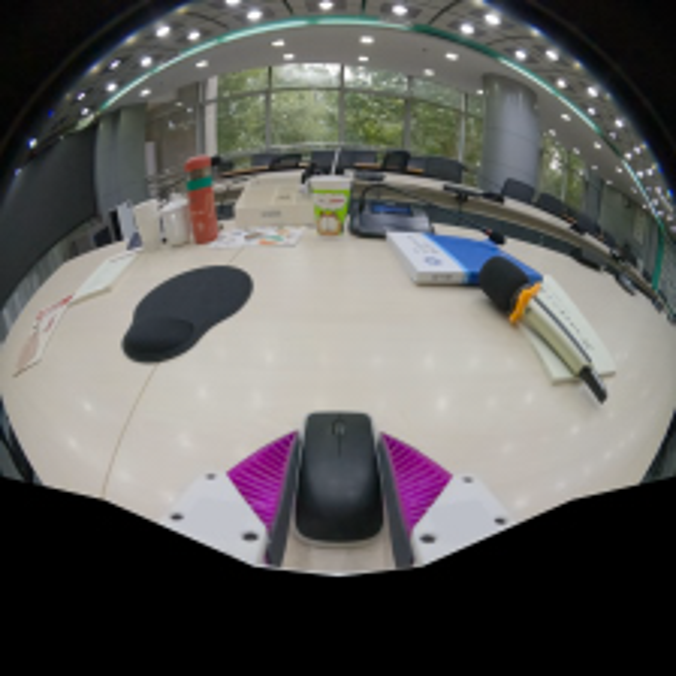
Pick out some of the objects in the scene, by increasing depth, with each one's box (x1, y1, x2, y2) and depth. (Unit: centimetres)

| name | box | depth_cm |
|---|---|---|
| black and white microphone | [480, 257, 607, 401] | 31.0 |
| black mouse pad | [124, 266, 254, 362] | 32.6 |
| blue and white box | [386, 232, 543, 287] | 41.7 |
| red bottle | [184, 154, 217, 244] | 44.1 |
| green and white cup | [311, 175, 350, 235] | 47.1 |
| white cup | [133, 199, 160, 254] | 48.2 |
| white cup | [160, 199, 190, 247] | 49.5 |
| white paper | [208, 226, 305, 247] | 56.0 |
| black office chair | [269, 154, 302, 172] | 233.8 |
| black office chair | [380, 151, 410, 172] | 235.3 |
| black office chair | [501, 178, 534, 205] | 235.7 |
| black office chair | [426, 157, 465, 184] | 248.2 |
| black office chair | [250, 154, 278, 169] | 346.9 |

